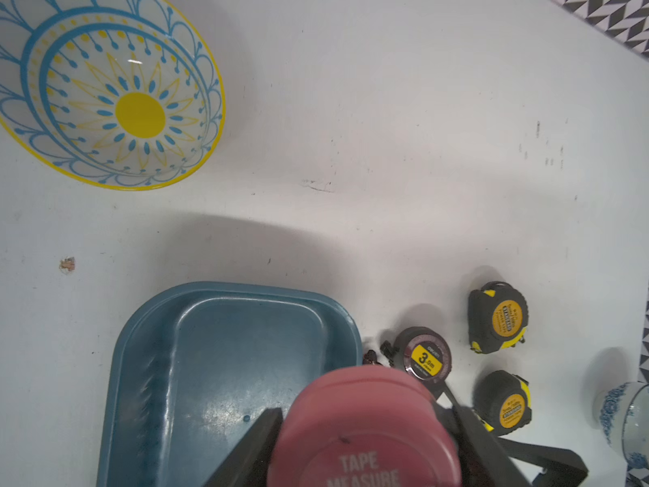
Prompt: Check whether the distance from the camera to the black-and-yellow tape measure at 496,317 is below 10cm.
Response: no

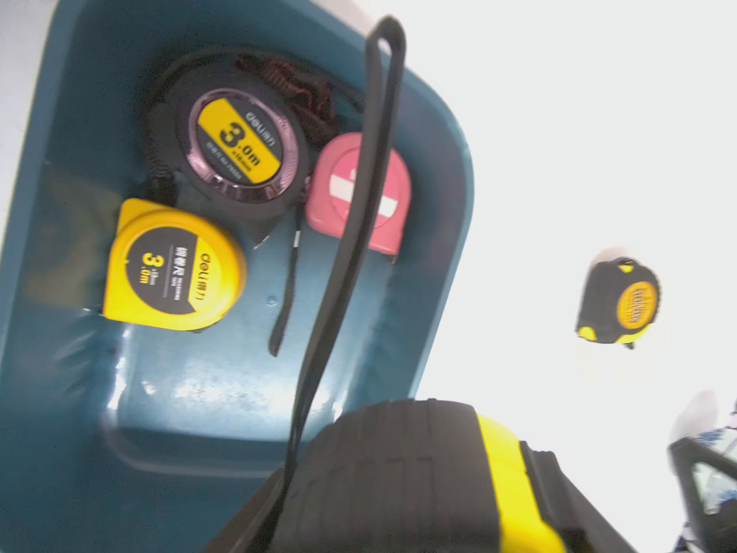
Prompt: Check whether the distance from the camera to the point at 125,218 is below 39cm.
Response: yes

